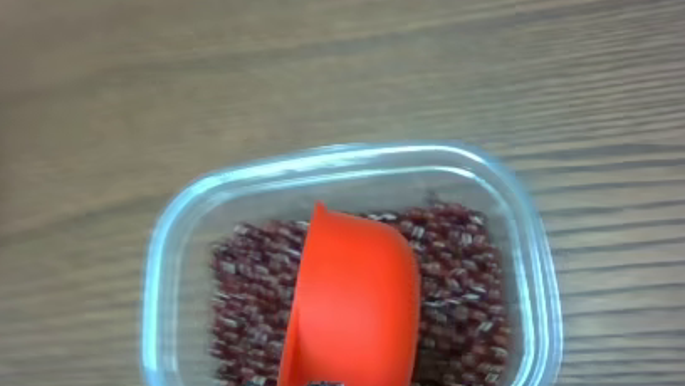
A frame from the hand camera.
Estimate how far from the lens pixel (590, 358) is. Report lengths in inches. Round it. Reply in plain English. In camera coordinates, pixel (590, 358) has a depth of 10 in.
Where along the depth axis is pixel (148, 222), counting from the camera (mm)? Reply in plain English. The distance between the lens and pixel (148, 222) is 323 mm.
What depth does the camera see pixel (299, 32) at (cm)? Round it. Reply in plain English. In this image, the depth of pixel (299, 32) is roughly 35 cm.
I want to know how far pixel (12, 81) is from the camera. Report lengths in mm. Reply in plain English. Along the camera's viewing axis, pixel (12, 81) is 393 mm out.
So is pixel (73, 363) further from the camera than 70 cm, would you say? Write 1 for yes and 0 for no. 0
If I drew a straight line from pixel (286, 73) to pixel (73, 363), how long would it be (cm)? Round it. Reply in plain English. Straight-line distance, pixel (286, 73) to pixel (73, 363): 22 cm.
